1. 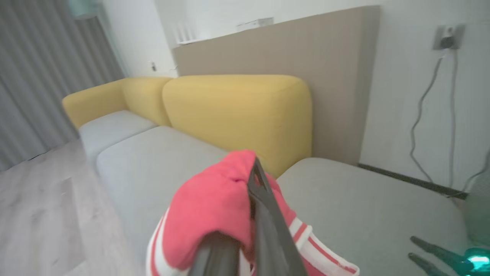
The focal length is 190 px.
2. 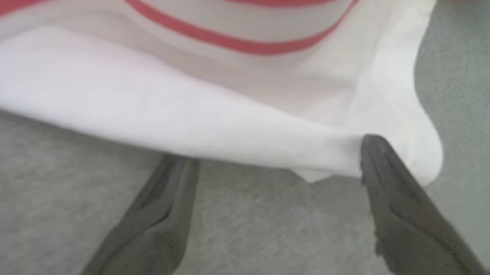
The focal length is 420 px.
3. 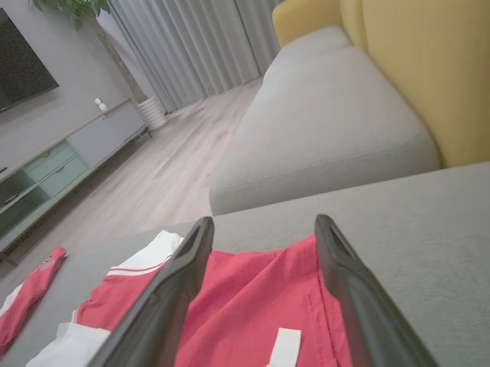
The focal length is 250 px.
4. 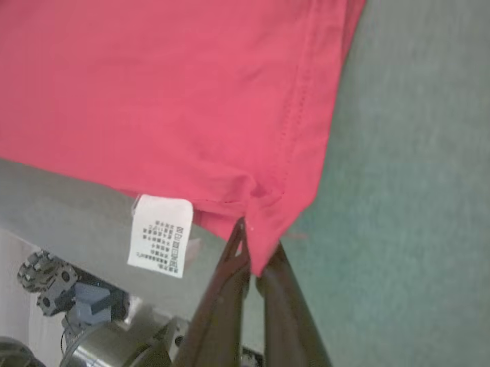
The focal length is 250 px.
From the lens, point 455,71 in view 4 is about 13cm away.
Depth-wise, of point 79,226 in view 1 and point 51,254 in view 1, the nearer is point 51,254 in view 1.
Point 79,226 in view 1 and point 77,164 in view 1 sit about 116cm from each other.
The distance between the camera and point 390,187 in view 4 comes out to 14cm.
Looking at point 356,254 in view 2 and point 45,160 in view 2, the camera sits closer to point 45,160 in view 2.
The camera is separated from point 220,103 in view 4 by 16cm.
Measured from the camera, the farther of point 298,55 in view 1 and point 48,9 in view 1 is point 48,9 in view 1.
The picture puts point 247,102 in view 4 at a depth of 15cm.
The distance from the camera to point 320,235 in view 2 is 15cm.
